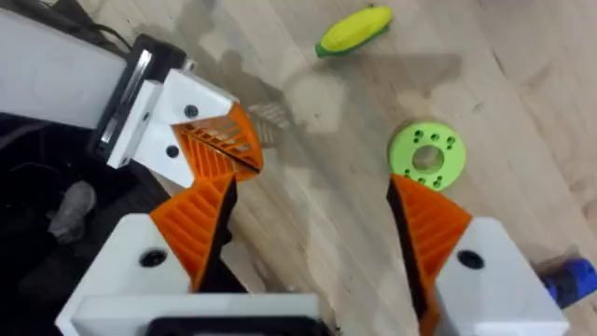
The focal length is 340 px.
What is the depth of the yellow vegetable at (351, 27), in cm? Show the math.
Physical span ~ 3.4 cm
Opposite edges: (346, 17), (361, 45)
Span in pixels = sqrt((361 - 346)**2 + (45 - 17)**2) = 32 px
Depth = focal length * physical span / span in pixels = 340 * 3.4 / 32 = 36.1 cm
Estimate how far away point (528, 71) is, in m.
0.39
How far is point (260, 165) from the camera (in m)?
0.28
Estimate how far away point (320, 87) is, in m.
0.42
